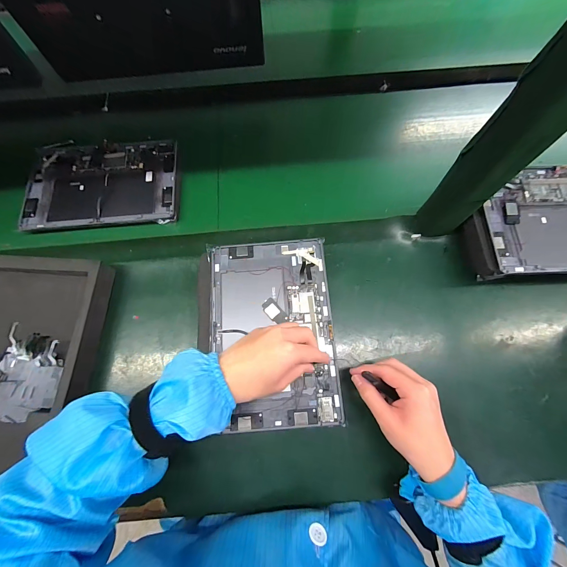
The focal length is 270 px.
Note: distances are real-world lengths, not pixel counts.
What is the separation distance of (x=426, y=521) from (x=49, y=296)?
0.591m

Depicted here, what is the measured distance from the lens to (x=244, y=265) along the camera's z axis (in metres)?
0.401

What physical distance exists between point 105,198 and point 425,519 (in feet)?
2.056

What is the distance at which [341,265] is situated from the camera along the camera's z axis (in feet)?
1.390

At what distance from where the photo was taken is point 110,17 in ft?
1.326

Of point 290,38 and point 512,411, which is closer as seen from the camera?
point 512,411

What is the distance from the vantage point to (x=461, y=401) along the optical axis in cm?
37.0

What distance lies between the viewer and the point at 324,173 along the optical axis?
51.8 cm

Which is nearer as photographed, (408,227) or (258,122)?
(408,227)

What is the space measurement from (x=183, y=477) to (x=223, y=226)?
36.9 centimetres

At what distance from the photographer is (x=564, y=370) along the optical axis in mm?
387

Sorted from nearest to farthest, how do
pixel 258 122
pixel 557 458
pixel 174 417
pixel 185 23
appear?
1. pixel 174 417
2. pixel 557 458
3. pixel 185 23
4. pixel 258 122

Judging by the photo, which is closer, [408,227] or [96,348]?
[96,348]

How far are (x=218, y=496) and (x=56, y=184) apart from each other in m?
0.567

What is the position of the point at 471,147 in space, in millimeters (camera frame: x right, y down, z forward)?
(211, -153, 302)

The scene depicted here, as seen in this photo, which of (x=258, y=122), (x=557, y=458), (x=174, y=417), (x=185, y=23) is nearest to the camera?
(x=174, y=417)

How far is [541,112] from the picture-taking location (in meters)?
0.228

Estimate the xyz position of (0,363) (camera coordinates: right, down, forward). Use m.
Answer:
(-0.386, 0.109, 0.367)

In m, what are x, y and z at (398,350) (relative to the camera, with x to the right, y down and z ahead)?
(0.166, 0.097, 0.387)

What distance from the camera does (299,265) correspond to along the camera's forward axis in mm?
398

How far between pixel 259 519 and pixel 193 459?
107mm

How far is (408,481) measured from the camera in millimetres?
293

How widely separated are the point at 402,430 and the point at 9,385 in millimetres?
480
